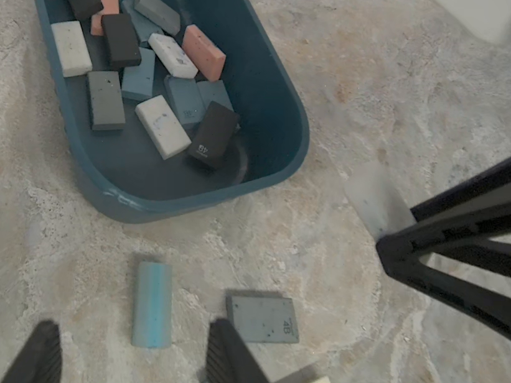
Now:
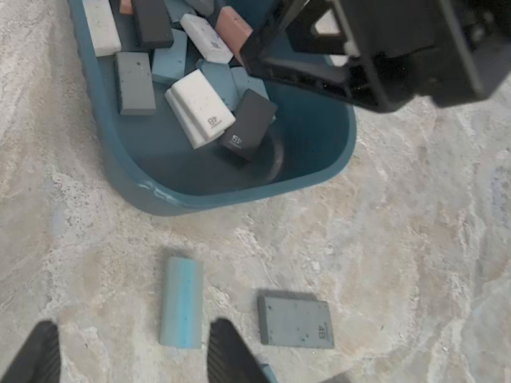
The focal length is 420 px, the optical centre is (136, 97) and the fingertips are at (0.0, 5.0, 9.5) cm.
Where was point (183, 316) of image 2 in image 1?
[153, 317]
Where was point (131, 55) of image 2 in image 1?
[102, 74]
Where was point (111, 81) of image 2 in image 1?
[83, 98]
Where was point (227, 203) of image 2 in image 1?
[194, 208]
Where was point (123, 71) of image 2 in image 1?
[94, 89]
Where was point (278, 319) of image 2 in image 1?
[245, 316]
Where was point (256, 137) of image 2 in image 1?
[221, 146]
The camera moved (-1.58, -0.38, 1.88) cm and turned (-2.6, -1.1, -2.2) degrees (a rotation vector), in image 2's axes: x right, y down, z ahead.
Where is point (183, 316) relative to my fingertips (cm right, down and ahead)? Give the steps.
Same point in image 1: (153, 317)
Lens distortion: small
Corrected for the turn = (153, 317) rotated by (2.6, 1.1, 2.2) degrees = (153, 294)
Parallax in x = 153 - 183 = -30 px
Pixels from centre = 153 - 136 = 17 px
Depth = (focal length * move right - pixels from centre * move ahead) / parallax = (420 * (-1.58) - 17 * 1.88) / (-30) = (-663.6 - 31.96) / (-30) = -695.56 / (-30) = 23.2 cm
Right of the camera: about 2.6 cm
Down from the camera: about 11.3 cm
Offset = (right, down, depth) - fingertips = (2.6, 11.3, 23.2) - (0.0, 5.0, 9.5) = (2.6, 6.3, 13.7) cm
If I closed now, would that point be between the fingertips? no
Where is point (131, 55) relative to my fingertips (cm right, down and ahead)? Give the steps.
Same point in image 1: (102, 74)
Lens distortion: small
Corrected for the turn = (102, 74) rotated by (2.6, 1.1, 2.2) degrees = (111, 54)
Parallax in x = 111 - 131 = -20 px
Pixels from centre = 111 - 136 = -25 px
Depth = (focal length * move right - pixels from centre * move ahead) / parallax = (420 * (-1.58) - (-25) * 1.88) / (-20) = (-663.6 - (-47)) / (-20) = -616.6 / (-20) = 30.8 cm
Right of the camera: about -0.4 cm
Down from the camera: about -2.9 cm
Offset = (right, down, depth) - fingertips = (-0.4, -2.9, 30.8) - (0.0, 5.0, 9.5) = (-0.4, -7.9, 21.3) cm
If I closed now, would that point be between the fingertips? no
